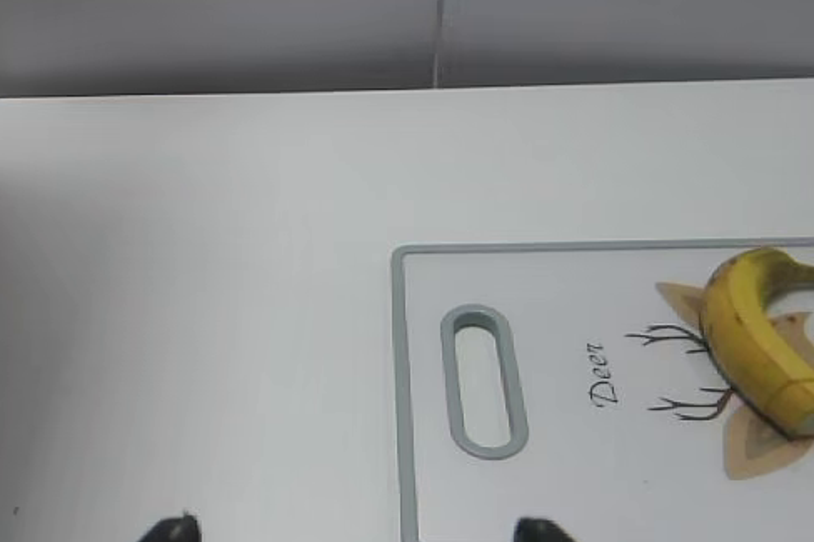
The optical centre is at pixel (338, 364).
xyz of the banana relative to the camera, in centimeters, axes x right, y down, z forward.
(21.7, 0.6, 41.5)
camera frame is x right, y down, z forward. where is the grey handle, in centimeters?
(8.1, -2.8, 48.9)
